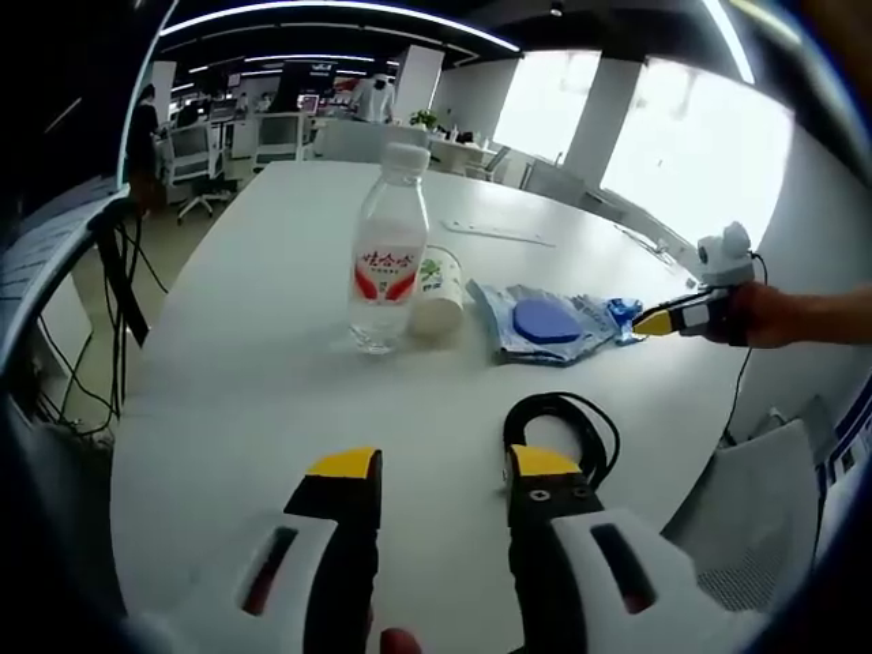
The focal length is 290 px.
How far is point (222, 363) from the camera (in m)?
0.195
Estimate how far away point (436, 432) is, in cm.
21.1
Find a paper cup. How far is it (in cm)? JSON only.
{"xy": [438, 312], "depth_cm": 26.9}
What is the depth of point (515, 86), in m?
3.366
